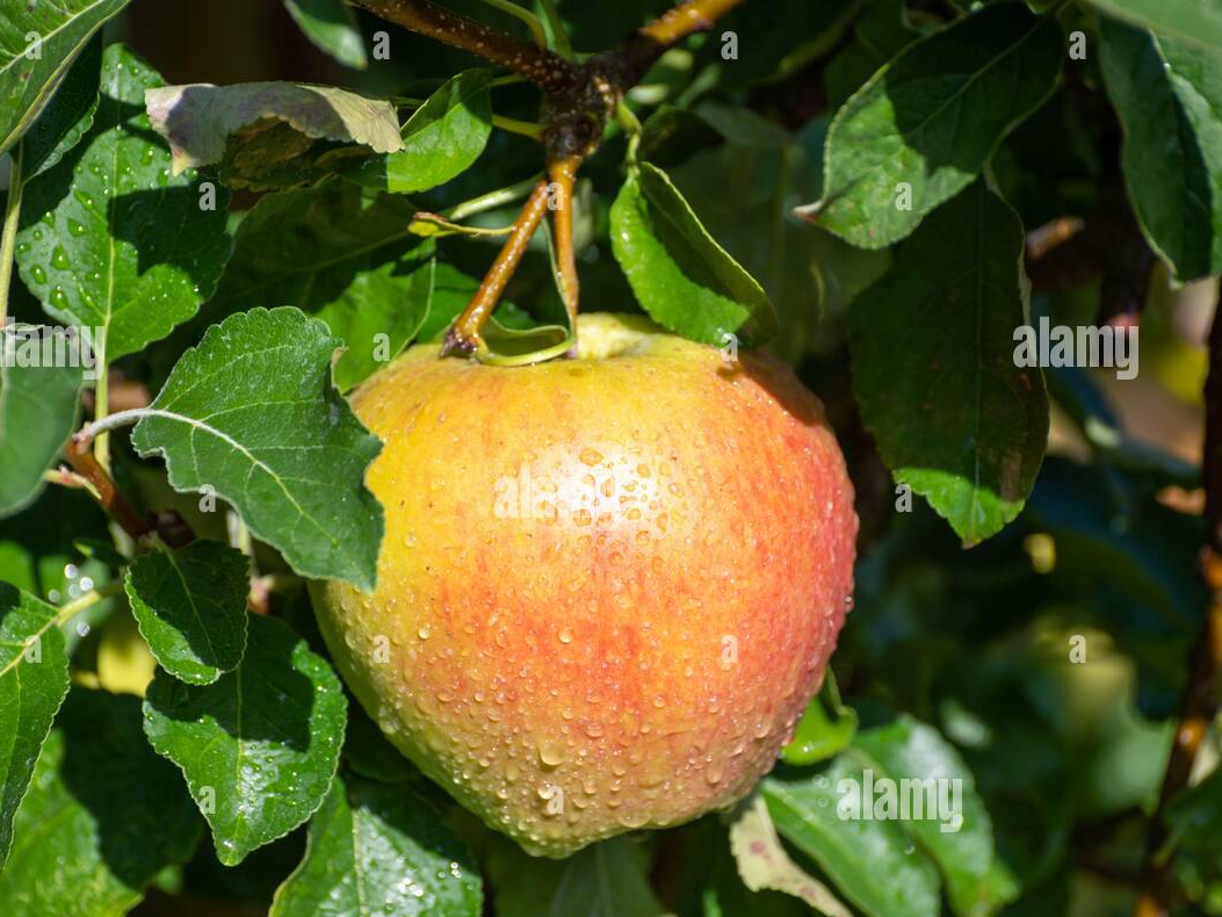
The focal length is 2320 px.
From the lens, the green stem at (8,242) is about 34.9 centimetres away.
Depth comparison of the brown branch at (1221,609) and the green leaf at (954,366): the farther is the brown branch.
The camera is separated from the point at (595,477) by 33.4 centimetres.
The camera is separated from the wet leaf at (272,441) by 32.1 centimetres.
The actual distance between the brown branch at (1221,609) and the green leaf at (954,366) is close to 11.1 centimetres.
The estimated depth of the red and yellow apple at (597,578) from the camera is 33.5 centimetres.
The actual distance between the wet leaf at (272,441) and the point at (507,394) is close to 3.9 centimetres.
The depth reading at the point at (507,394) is 34.1 centimetres.
